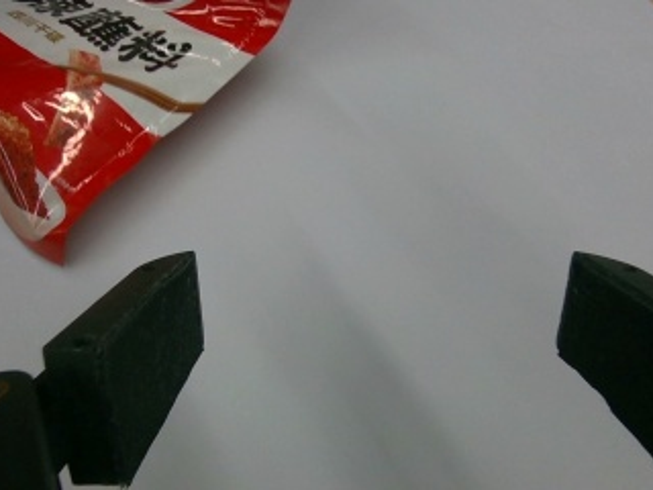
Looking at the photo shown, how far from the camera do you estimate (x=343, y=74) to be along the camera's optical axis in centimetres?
23.0

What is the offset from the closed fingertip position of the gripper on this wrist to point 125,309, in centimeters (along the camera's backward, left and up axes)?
(4.0, 4.5, -0.4)

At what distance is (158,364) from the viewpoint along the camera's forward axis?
79 millimetres

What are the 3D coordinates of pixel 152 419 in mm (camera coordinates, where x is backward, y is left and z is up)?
(-76, 30, -30)

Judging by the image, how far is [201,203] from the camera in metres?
0.185

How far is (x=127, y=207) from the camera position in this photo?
180 mm

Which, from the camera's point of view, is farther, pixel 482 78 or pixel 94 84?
pixel 482 78

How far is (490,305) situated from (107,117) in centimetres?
16.8

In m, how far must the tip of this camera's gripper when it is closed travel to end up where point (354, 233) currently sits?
0.076

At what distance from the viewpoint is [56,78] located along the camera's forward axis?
174 millimetres

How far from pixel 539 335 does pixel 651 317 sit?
0.114m

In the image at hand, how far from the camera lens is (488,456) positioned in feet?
0.505

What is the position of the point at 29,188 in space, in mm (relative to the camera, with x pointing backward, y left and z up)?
(-158, 104, 20)

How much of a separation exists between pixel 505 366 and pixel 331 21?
7.92 inches

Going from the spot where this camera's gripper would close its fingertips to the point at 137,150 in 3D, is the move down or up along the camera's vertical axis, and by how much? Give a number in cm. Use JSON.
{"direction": "up", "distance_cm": 4.2}

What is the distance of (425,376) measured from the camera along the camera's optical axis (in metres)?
0.164

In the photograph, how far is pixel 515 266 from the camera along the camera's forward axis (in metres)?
0.190

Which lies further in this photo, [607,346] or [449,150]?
[449,150]

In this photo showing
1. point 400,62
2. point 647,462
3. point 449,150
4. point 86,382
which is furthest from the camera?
point 400,62

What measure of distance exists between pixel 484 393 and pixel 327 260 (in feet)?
0.257

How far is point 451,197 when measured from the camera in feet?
0.665

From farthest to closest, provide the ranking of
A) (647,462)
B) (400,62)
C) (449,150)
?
(400,62) > (449,150) > (647,462)

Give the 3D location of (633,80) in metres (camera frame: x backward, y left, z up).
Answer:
(-0.259, -0.186, 0.099)

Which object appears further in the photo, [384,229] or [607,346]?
[384,229]

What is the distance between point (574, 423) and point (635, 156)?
152mm

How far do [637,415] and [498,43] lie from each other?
0.241m

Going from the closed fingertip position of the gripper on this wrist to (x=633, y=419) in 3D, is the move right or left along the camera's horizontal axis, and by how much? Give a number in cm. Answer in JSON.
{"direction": "right", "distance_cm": 4.1}
